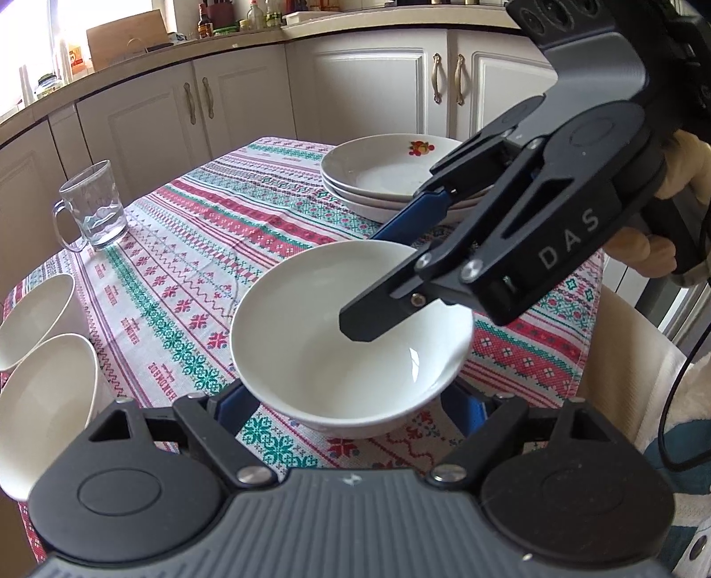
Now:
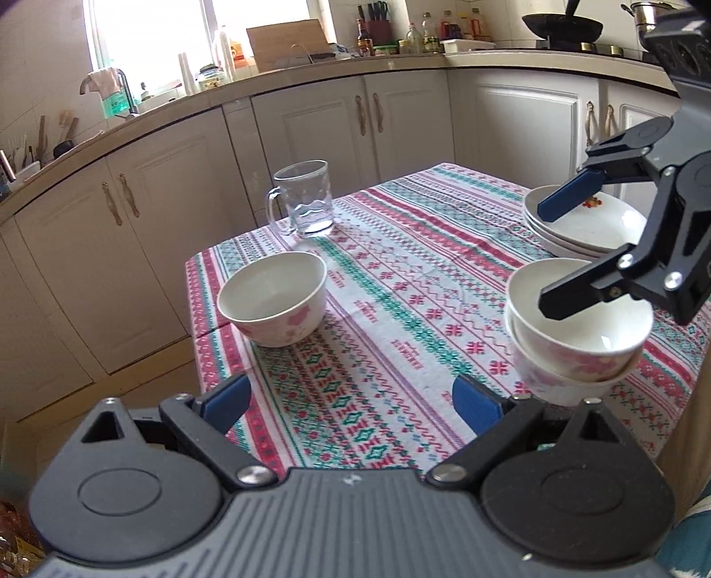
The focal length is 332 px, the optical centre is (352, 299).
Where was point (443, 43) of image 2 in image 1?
[286, 18]
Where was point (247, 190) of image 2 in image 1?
hidden
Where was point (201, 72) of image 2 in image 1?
[39, 84]
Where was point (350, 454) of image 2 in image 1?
hidden
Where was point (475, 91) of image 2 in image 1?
[313, 61]
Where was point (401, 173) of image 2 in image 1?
hidden
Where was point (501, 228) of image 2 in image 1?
[304, 197]
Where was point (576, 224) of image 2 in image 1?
[399, 176]
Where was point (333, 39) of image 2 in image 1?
[174, 28]
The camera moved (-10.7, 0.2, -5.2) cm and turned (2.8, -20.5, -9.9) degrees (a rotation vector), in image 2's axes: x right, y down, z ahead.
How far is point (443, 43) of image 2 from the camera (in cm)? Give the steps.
Match in image 1: (286, 18)
Lens distortion: too large to triangulate
Estimated depth ≈ 107.9 cm
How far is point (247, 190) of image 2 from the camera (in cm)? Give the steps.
Match in image 1: hidden, so can't triangulate
Estimated depth ≈ 94.7 cm
